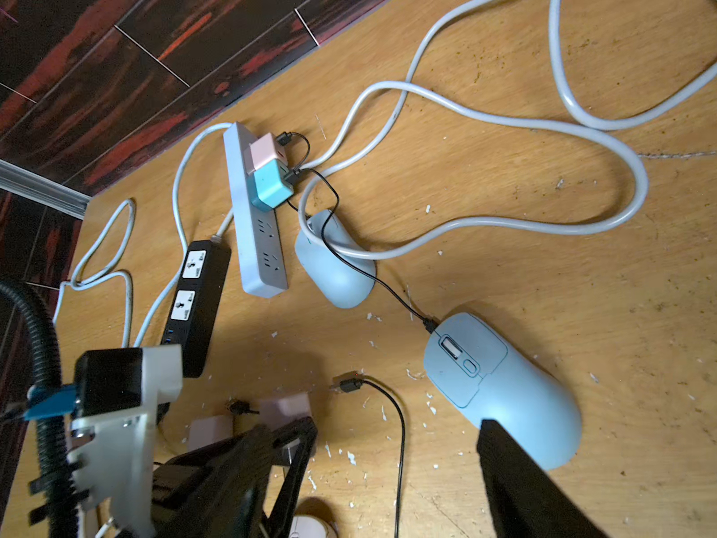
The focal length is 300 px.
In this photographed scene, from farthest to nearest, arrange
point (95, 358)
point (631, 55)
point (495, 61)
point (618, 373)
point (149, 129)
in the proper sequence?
1. point (149, 129)
2. point (495, 61)
3. point (631, 55)
4. point (618, 373)
5. point (95, 358)

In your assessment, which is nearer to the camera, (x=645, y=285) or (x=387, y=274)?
(x=645, y=285)

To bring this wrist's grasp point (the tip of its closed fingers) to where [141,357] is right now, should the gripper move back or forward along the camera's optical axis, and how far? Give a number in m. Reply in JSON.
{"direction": "forward", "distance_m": 0.078}

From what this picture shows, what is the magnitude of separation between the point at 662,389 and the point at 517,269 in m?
0.108

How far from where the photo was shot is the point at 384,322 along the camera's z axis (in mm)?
281

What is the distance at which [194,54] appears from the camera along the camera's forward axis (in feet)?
1.560

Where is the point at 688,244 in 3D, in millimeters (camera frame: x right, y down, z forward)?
(220, -15, 193)

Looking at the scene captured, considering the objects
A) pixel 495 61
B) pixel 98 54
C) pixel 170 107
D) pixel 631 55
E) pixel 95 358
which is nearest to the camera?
pixel 95 358

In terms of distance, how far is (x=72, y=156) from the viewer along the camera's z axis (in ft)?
2.088

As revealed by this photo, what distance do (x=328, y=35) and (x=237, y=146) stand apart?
0.231 metres

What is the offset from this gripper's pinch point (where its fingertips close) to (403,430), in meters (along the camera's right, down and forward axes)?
(0.029, 0.071, 0.149)

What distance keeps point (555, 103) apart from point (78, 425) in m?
0.391

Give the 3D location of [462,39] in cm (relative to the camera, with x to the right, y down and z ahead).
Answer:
(11.6, -23.8, 32.9)

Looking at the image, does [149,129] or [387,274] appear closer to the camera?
[387,274]

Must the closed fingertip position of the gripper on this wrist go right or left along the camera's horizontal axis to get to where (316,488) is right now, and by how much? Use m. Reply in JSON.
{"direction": "left", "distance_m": 0.044}

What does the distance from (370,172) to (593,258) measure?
22.2 cm

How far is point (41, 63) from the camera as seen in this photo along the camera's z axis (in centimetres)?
47.2

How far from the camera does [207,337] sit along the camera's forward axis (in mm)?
380

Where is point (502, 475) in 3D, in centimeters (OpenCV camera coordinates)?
(3.4, 4.6, 7.1)

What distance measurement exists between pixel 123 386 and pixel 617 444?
0.292m

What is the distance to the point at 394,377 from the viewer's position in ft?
0.858

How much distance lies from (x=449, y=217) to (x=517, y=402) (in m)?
0.153

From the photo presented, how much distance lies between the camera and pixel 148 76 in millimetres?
501

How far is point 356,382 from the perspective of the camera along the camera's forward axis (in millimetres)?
273

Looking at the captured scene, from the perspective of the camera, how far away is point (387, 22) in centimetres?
39.6

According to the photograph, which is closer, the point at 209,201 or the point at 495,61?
the point at 495,61

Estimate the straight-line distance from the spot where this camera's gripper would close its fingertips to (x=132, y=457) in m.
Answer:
0.146
